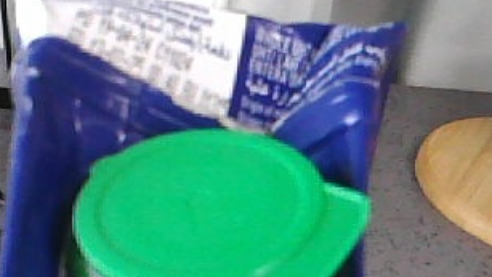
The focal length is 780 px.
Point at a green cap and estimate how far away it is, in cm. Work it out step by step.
Position in the image: (202, 223)
Endpoints: (74, 224), (366, 224)
Apparent size = 366 - 74 = 292 px
Actual size ≈ 3.2 cm
Distance from the camera = focal length * actual size / apparent size = 780 * 3.2 / 292 = 8.5 cm
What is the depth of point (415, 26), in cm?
55.0
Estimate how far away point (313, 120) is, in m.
0.104
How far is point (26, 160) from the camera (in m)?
0.091
